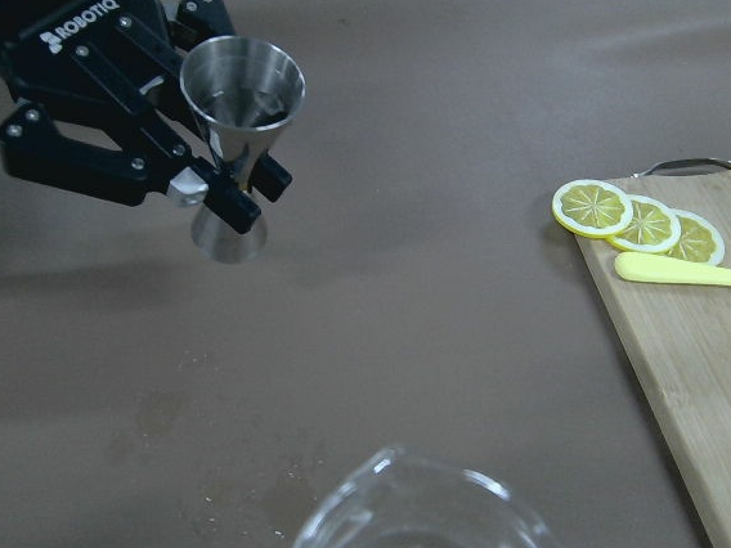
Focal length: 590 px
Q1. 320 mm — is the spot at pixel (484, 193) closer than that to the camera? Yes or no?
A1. No.

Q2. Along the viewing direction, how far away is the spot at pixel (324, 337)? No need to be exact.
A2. About 413 mm.

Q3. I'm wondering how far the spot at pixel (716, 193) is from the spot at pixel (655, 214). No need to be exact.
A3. About 68 mm.

